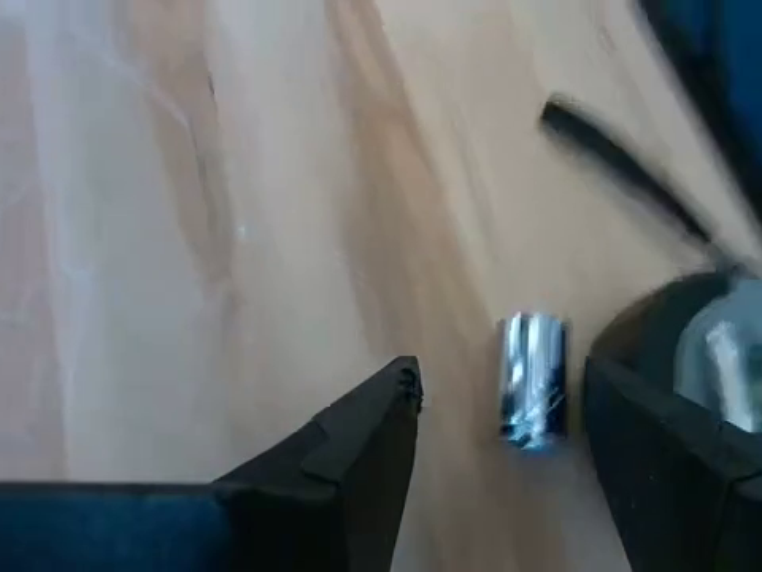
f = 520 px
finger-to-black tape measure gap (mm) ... 51
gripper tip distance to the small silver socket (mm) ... 5
